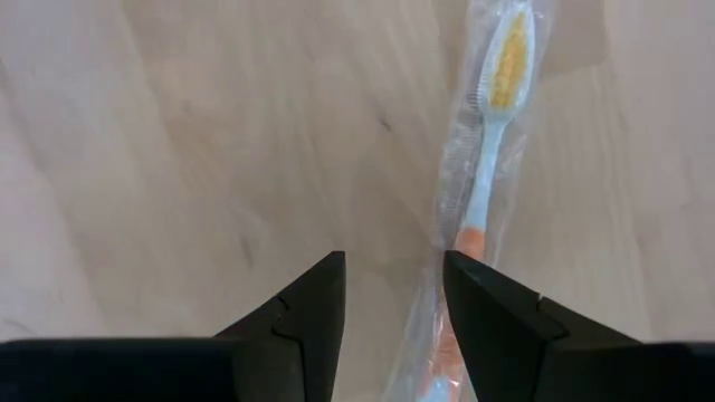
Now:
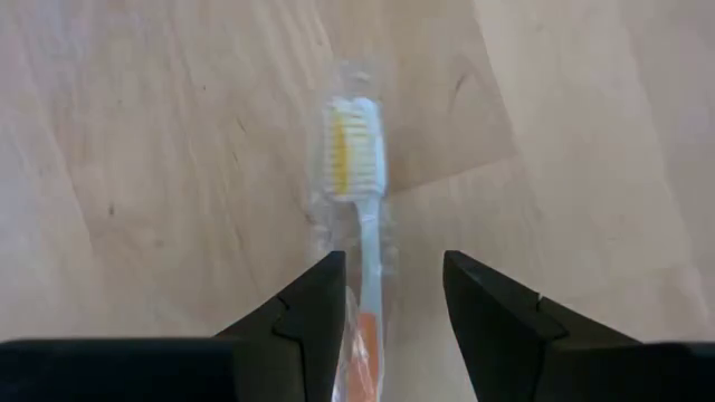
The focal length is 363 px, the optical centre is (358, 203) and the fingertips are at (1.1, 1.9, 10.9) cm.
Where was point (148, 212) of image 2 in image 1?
[221, 112]
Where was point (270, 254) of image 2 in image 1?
[346, 161]
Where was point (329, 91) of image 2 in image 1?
out of view
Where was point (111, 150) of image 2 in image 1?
[183, 45]
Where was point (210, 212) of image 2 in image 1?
[286, 114]
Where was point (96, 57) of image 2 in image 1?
out of view
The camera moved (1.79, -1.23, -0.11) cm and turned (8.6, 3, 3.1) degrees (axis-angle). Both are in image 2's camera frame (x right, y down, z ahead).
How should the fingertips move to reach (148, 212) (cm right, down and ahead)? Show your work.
Same point in image 1: (221, 112)
Lens distortion: small
Without the rotation = (221, 112) rotated by (-8.6, -3, -3.1) degrees = (199, 175)
Shift in x = 199 - 148 = 51 px
Pixels from centre = 199 - 358 = -159 px
Depth = (focal length · move right - pixels from centre · move ahead) / shift = (363 · 1.79 - (-159) · (-0.11)) / 51 = (649.77 - 17.49) / 51 = 632.28 / 51 = 12.4 cm
Right of the camera = (x - centre x) · depth / focal length = (148 - 358) · 12.4 / 363 = -7.2 cm
Down from the camera = (y - centre y) · depth / focal length = (212 - 203) · 12.4 / 363 = 0.3 cm
From the fingertips = (right, down, depth) - fingertips = (-7.2, 0.3, 12.4) - (1.1, 1.9, 10.9) = (-8.3, -1.6, 1.5) cm
Would the fingertips close on that exact spot? no
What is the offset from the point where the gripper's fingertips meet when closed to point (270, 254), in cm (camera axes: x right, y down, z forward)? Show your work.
Same point in image 1: (346, 161)
Lens distortion: small
Without the rotation = (346, 161) rotated by (-8.6, -3, -3.1) degrees = (326, 217)
Shift in x = 326 - 270 = 56 px
Pixels from centre = 326 - 358 = -32 px
Depth = (focal length · move right - pixels from centre · move ahead) / shift = (363 · 1.79 - (-32) · (-0.11)) / 56 = (649.77 - 3.52) / 56 = 646.25 / 56 = 11.5 cm
Right of the camera = (x - centre x) · depth / focal length = (270 - 358) · 11.5 / 363 = -2.8 cm
Down from the camera = (y - centre y) · depth / focal length = (254 - 203) · 11.5 / 363 = 1.6 cm
From the fingertips = (right, down, depth) - fingertips = (-2.8, 1.6, 11.5) - (1.1, 1.9, 10.9) = (-3.9, -0.3, 0.6) cm
Would the fingertips close on that exact spot? maybe
